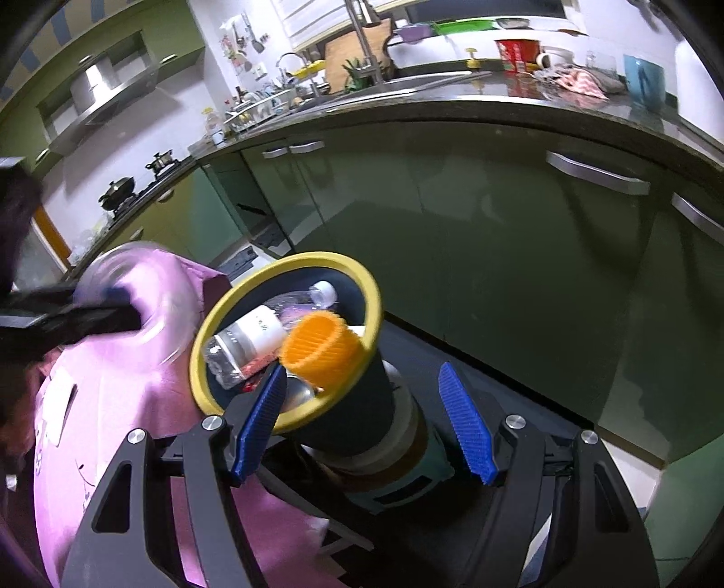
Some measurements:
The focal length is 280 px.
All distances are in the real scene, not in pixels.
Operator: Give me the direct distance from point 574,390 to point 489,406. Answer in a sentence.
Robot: A straight line from point 574,390 to point 489,406 would be 66.6 centimeters long.
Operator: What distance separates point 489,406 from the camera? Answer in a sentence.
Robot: The camera sees point 489,406 at a depth of 8.1 centimeters.
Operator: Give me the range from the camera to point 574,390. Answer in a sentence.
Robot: The range from the camera to point 574,390 is 50.0 centimeters.
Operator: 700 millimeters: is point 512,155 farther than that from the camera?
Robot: no
